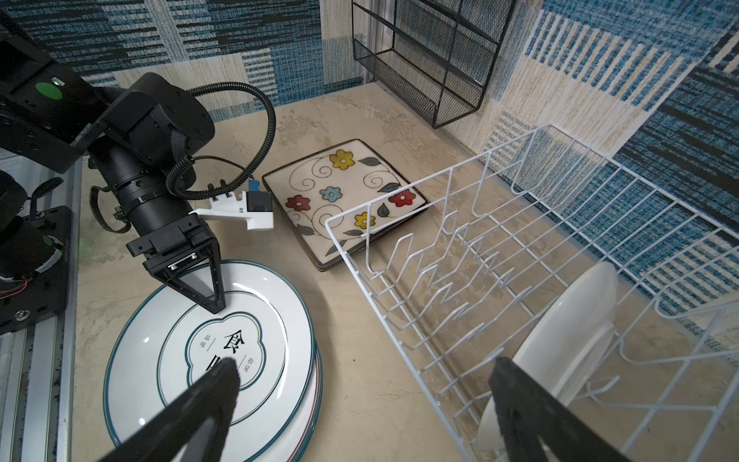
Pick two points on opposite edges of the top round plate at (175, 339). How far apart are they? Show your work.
Physical span ≈ 21.7 cm
Edges: (115, 345), (311, 369)
Span in pixels = √((311 - 115)² + (369 - 345)²) = 197 px
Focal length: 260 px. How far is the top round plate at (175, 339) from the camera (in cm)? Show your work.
Distance from the camera = focal length × physical span / span in pixels = 260 × 21.7 / 197 = 28.6 cm
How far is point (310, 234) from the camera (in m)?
0.395
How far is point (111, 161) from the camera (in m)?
0.260
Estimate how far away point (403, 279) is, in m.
0.405
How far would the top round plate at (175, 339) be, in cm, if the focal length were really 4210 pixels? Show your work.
Distance from the camera = focal length × physical span / span in pixels = 4210 × 21.7 / 197 = 463.7 cm
